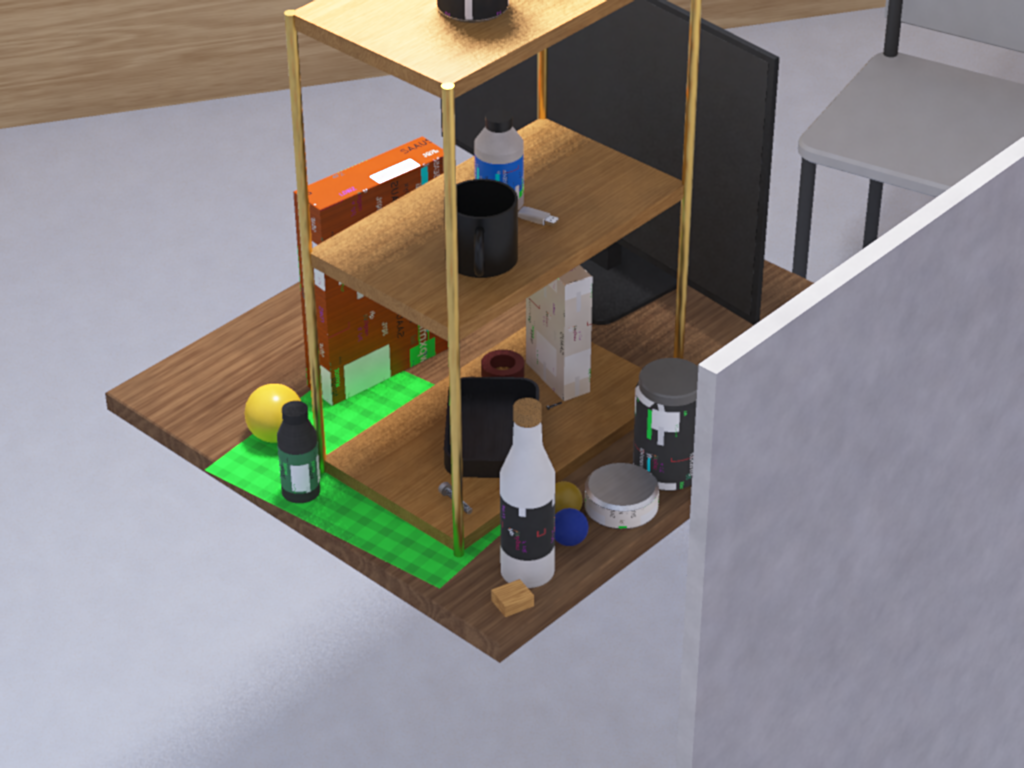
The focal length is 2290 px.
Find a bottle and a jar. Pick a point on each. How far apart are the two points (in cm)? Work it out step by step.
Bottle: pixel (298, 454), depth ~ 260.8 cm
Jar: pixel (666, 421), depth ~ 260.0 cm
Offset in the image plane ~ 42.1 cm
Depth offset = 260.8 - 260.0 = 0.8 cm
Straight-line distance = sqrt(offset in the image plane**2 + depth offset**2) = sqrt(42.1**2 + 0.8**2) = 42.1 cm
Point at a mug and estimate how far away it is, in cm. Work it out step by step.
Location: (486, 228)
Opposite edges: (487, 179), (487, 277)
Size in pixels = 277 - 179 = 98 px
Physical size ~ 11.0 cm
Distance from the camera = focal length * physical size / size in pixels = 2290 * 11.0 / 98 = 257.0 cm
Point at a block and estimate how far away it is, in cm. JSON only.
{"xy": [512, 598], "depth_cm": 249.9}
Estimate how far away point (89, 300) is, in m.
4.561
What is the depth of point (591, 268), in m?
3.018
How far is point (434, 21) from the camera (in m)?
2.320
